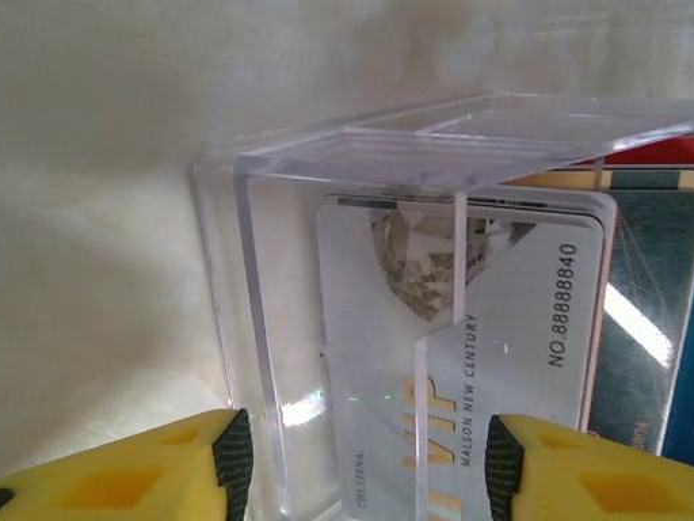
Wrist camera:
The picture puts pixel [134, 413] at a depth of one hundred two millimetres.
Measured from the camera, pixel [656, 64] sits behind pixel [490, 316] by one hundred thirty millimetres.
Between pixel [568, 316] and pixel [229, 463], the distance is sixty-four millimetres.
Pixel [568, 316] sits ninety-eight millimetres from the camera.
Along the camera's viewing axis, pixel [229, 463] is eighty-three millimetres out.
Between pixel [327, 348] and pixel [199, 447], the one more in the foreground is pixel [199, 447].
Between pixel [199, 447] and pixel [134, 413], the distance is thirty-two millimetres.
